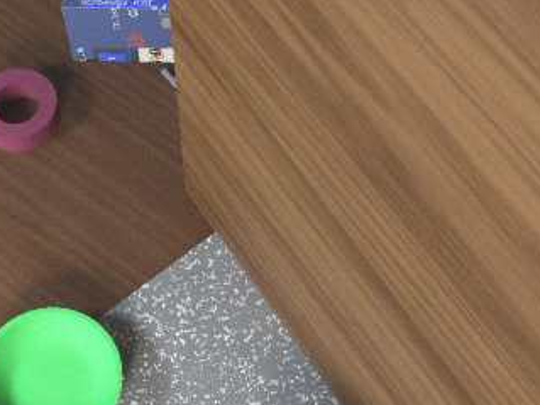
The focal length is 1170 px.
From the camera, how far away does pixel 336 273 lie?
0.572 meters

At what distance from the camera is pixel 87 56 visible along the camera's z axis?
2.619ft

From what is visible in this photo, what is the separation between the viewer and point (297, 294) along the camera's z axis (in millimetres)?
656

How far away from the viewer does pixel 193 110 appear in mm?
639

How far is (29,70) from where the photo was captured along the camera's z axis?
0.778 m

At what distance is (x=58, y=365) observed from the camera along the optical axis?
705 millimetres

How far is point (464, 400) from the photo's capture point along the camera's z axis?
1.672ft

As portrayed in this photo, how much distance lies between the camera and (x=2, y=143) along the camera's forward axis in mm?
763

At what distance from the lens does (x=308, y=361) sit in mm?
715
